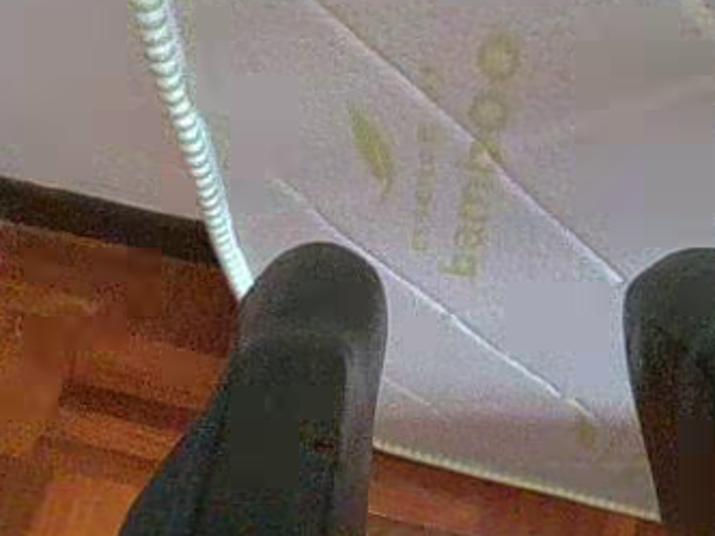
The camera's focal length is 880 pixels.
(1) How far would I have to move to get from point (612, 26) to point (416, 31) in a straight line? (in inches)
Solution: 2.3
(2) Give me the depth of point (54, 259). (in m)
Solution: 0.828
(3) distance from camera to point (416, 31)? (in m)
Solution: 0.260
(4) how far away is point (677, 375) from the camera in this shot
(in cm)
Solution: 8.3
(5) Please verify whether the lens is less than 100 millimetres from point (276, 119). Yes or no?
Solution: No.
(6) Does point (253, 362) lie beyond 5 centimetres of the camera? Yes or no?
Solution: Yes.
